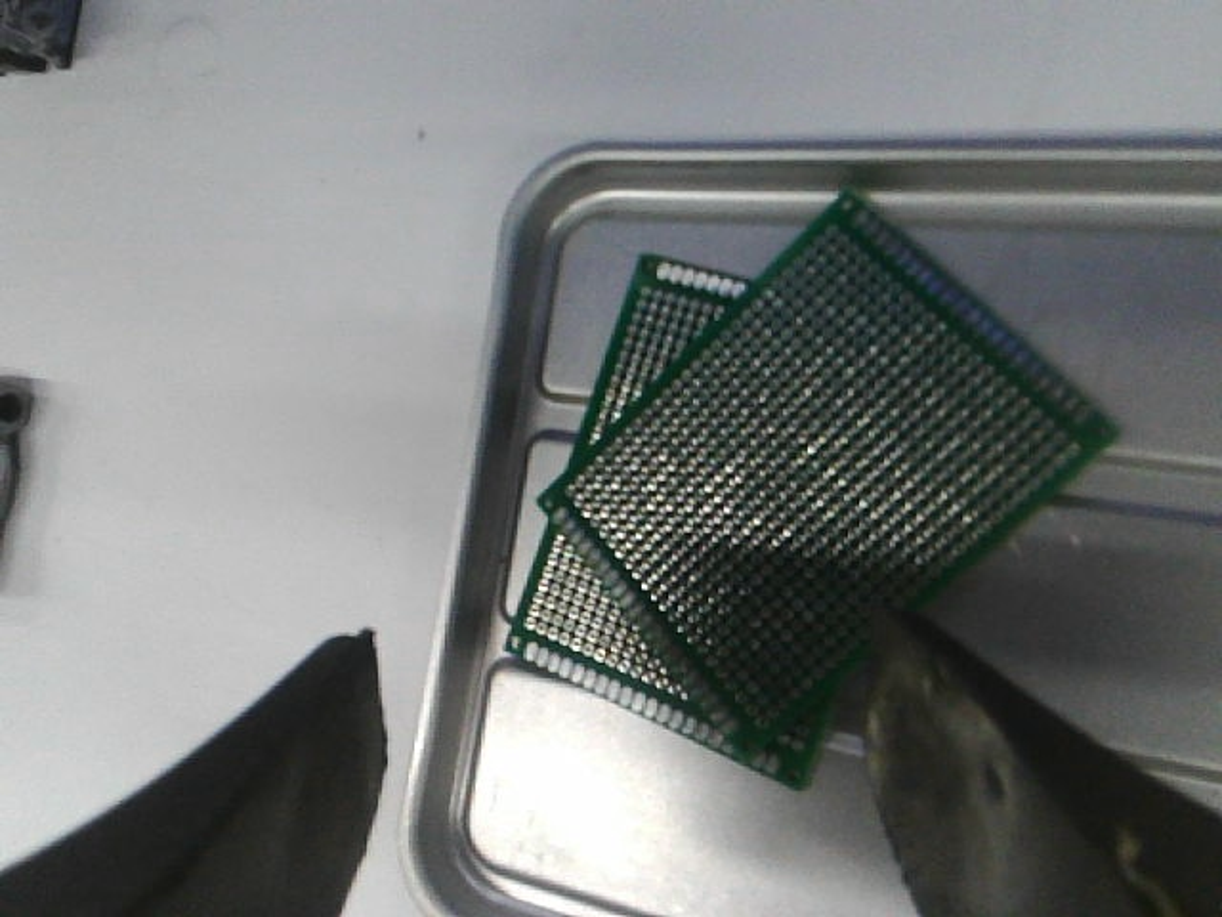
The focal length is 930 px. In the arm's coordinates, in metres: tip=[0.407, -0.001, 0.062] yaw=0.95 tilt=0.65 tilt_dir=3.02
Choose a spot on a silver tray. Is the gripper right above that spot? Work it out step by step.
Silver tray: at (554, 803)
Spot straight below the gripper: (717, 671)
Offset right in the image ≈ -0.032 m
Offset up in the image ≈ -0.023 m
Image right, in the arm's axes = (cos(yaw), sin(yaw)) = (cos(0.95), sin(0.95)) = (0.582, 0.813)
Image up, in the arm's axes = (-sin(yaw), cos(yaw)) = (-0.813, 0.582)
Move = offset right × image right + offset up × image up = -0.032 × (0.582, 0.813) + (-0.023) × (-0.813, 0.582) = (0.000, -0.039) m
Goal = tip + move = (0.407, -0.001) + (0.000, -0.039) = (0.407, -0.040) m
Length of the move = √(0.000² + (-0.039)²) = 0.039 m
Lined up (within 0.02 m)? 0.039 ≥ 0.02, so no
